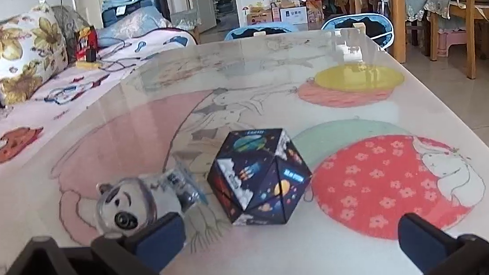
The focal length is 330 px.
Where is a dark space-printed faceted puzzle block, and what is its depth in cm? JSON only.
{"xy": [260, 176], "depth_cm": 18.4}
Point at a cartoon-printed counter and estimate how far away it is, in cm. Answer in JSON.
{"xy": [384, 253], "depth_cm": 17.4}
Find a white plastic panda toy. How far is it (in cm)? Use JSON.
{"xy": [135, 202], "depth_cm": 17.4}
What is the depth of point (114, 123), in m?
0.41
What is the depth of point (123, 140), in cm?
35.2
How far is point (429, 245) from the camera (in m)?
0.10
